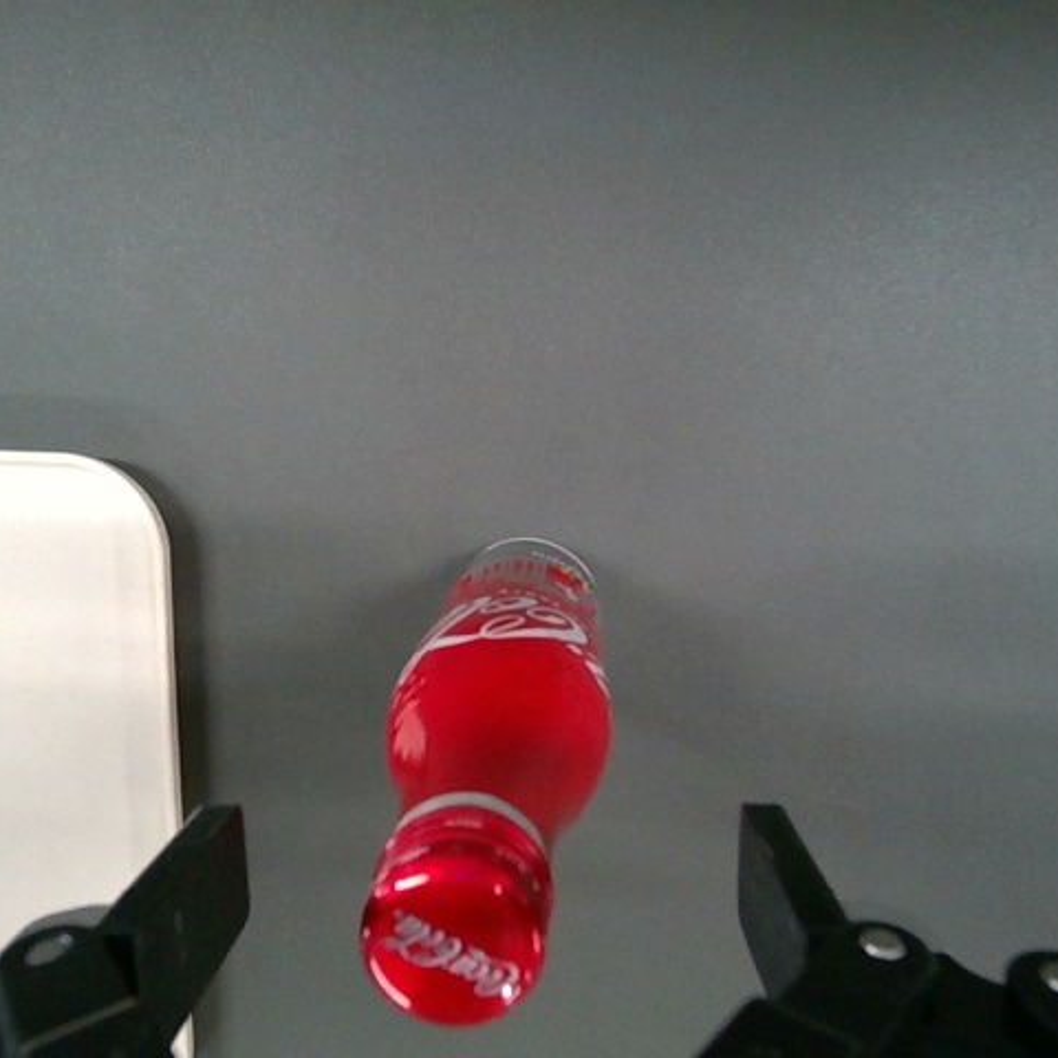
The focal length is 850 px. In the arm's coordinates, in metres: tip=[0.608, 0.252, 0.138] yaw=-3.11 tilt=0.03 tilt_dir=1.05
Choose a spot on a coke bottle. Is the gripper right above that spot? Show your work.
Coke bottle: pixel (483, 812)
Spot straight below the gripper: (483, 822)
Gap right in the image ~ 0.002 m
Gap up in the image ~ 0.011 m
Image right, in the arm's axes = (cos(yaw), sin(yaw)) = (cos(-3.11), sin(-3.11)) = (-1.000, -0.032)
Image up, in the arm's axes = (-sin(yaw), cos(yaw)) = (0.032, -1.000)
Move = gap right * image right + gap up * image up = 0.002 * (-1.000, -0.032) + 0.011 * (0.032, -1.000) = (-0.002, -0.011) m
Target = tip + move = (0.608, 0.252) + (-0.002, -0.011) = (0.606, 0.241) m
Distance to move = sqrt((-0.002)**2 + (-0.011)**2) = 0.011 m
Lined up (within 0.02 m)? 0.011 < 0.02, so yes
